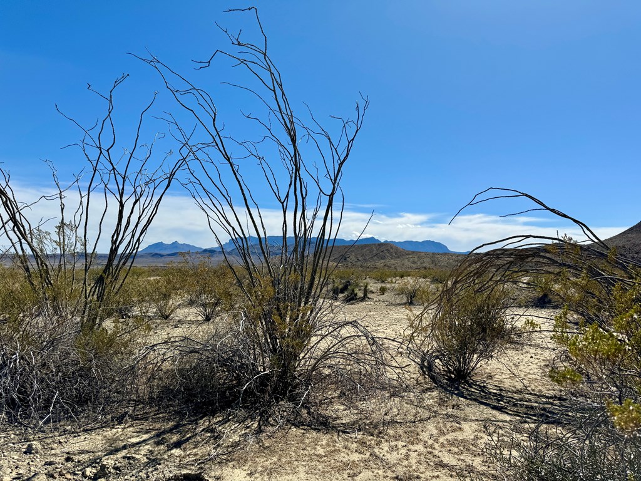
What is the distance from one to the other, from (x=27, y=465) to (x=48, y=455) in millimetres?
213

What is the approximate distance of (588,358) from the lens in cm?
271

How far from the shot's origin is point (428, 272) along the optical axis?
30.5m

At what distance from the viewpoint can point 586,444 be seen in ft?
9.02

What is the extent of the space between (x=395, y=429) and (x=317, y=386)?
45.1 inches

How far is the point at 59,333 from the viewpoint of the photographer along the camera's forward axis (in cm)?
511

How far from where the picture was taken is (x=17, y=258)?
6383 mm

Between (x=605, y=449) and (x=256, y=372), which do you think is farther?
(x=256, y=372)

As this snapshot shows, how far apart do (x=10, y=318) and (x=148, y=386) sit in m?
1.69

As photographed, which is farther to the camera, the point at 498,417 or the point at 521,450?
the point at 498,417

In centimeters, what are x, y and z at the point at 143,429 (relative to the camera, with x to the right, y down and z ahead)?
(-176, 188, 441)

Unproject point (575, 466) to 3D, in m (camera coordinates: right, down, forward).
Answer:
(1.54, 1.36, 2.67)

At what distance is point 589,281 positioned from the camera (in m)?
3.79

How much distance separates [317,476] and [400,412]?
170 cm

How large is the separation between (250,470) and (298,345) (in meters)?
1.40

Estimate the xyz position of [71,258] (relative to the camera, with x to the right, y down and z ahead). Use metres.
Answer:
(-4.00, 0.29, 7.12)

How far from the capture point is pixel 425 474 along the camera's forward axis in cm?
366

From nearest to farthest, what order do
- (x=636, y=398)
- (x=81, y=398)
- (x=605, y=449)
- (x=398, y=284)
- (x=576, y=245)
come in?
1. (x=605, y=449)
2. (x=636, y=398)
3. (x=576, y=245)
4. (x=81, y=398)
5. (x=398, y=284)

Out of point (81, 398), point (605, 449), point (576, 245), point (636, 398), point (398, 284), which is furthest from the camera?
point (398, 284)

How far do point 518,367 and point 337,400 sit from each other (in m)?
3.69

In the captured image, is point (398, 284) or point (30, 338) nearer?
point (30, 338)

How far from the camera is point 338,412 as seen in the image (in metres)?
4.94

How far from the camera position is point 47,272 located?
241 inches
